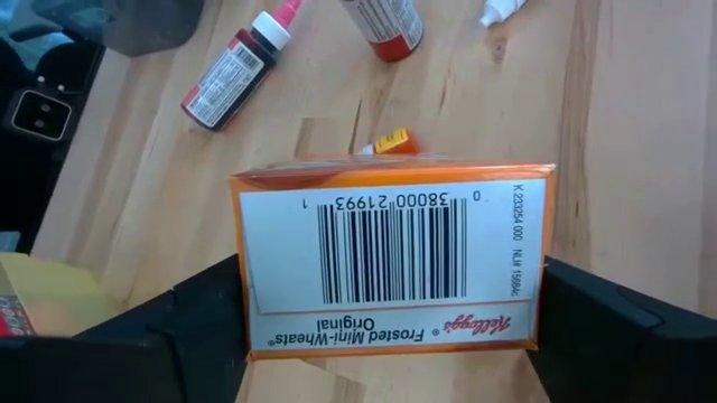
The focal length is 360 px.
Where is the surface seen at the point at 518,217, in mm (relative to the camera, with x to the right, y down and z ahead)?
(34, 4, 77)

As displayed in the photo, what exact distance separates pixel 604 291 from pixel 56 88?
0.52 metres

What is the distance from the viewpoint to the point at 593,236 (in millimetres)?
167

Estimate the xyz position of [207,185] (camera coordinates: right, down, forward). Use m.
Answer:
(-0.118, -0.010, 0.290)

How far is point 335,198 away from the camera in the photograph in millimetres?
76

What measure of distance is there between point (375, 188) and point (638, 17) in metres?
0.20

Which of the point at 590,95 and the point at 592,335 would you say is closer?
the point at 592,335

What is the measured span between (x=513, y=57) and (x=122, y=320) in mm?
219

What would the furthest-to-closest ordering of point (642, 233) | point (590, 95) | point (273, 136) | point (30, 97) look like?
point (30, 97), point (273, 136), point (590, 95), point (642, 233)

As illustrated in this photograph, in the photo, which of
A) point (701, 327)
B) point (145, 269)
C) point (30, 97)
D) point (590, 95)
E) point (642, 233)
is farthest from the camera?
point (30, 97)

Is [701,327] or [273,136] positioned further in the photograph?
[273,136]

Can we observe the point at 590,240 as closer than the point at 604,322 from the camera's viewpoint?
No

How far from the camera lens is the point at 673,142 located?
16.3cm

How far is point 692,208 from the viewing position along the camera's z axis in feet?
0.51

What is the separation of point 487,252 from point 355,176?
33 millimetres

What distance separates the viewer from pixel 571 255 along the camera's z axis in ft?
0.56

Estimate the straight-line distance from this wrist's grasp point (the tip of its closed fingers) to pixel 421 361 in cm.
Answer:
10.3

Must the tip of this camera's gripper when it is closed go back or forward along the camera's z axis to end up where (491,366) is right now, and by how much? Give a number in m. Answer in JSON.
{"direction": "forward", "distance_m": 0.062}

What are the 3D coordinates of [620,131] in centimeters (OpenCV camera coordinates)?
(12.7, -3.2, 17.3)

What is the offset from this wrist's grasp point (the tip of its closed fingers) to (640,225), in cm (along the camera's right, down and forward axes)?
(11.6, -0.6, 5.1)

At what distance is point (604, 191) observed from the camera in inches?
6.69

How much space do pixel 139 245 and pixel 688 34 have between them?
0.39 m

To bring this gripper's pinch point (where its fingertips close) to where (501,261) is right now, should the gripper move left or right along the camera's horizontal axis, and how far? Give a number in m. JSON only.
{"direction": "right", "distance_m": 0.021}

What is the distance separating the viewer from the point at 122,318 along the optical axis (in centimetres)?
6.3

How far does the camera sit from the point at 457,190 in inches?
2.98

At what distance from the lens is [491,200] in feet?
0.25

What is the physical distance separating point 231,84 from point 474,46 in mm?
172
